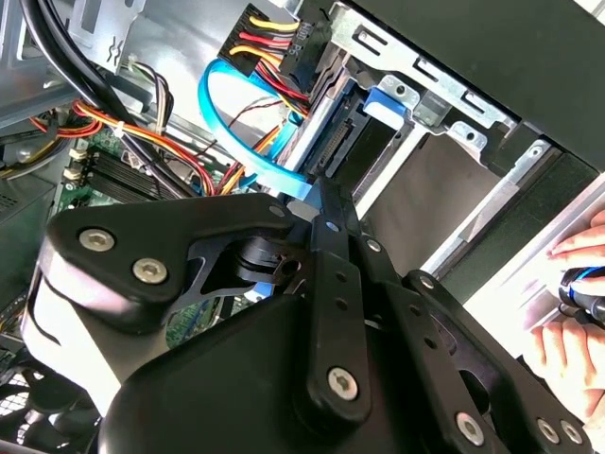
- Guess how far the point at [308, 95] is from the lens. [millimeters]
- 202 mm.
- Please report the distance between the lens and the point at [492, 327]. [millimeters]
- 418 mm.
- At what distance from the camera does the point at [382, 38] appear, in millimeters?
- 128 mm.
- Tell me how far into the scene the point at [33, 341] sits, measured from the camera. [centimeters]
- 8.5 cm.
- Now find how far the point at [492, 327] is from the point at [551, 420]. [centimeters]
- 38.0 cm.
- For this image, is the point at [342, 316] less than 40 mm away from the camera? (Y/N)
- N.
